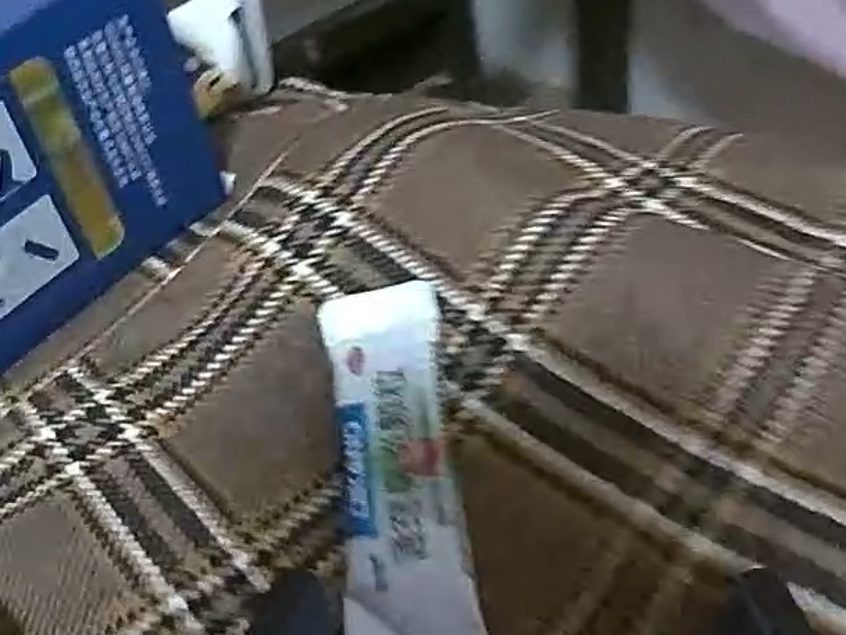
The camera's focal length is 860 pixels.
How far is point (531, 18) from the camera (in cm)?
108.3
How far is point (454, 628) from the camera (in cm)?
13.6
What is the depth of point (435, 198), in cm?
18.4
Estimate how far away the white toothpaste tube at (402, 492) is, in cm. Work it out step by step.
True span ≈ 2.2 cm
Endpoints: (344, 501), (459, 484)
Span in pixels = √((459 - 344)² + (501 - 484)²) = 116 px
Distance from the camera = focal length · true span / span in pixels = 860 · 2.2 / 116 = 16.3 cm
